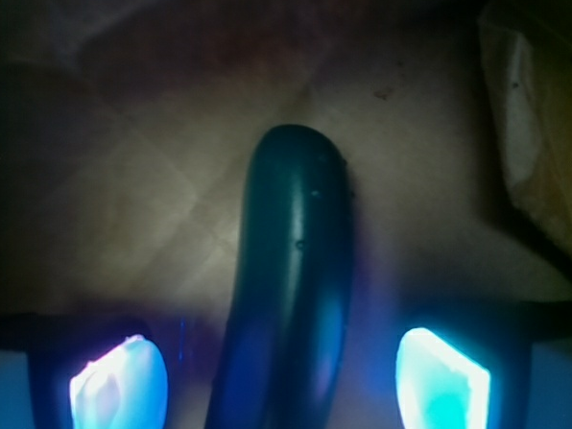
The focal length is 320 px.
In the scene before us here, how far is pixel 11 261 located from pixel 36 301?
0.012 m

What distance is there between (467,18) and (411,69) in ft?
0.063

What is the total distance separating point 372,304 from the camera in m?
0.071

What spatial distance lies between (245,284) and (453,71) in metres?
0.071

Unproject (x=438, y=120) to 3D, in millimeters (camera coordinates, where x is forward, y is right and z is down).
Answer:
(76, 36, -22)

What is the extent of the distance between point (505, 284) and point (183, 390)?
0.078 metres

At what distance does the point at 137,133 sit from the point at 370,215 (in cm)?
5.4

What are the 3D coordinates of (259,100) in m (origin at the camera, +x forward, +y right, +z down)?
(0.074, -0.006, -0.027)

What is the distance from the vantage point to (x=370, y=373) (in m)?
0.069

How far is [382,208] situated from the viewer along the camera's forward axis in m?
0.075

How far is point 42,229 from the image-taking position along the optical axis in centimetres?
6.0

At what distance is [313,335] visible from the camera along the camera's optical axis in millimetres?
56

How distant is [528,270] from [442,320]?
0.022 metres

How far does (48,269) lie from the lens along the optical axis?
0.063 m

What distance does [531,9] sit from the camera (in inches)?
2.91

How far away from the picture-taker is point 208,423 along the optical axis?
0.059m

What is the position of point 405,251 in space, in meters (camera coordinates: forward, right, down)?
(0.072, 0.027, 0.008)

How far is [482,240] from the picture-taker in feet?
0.231
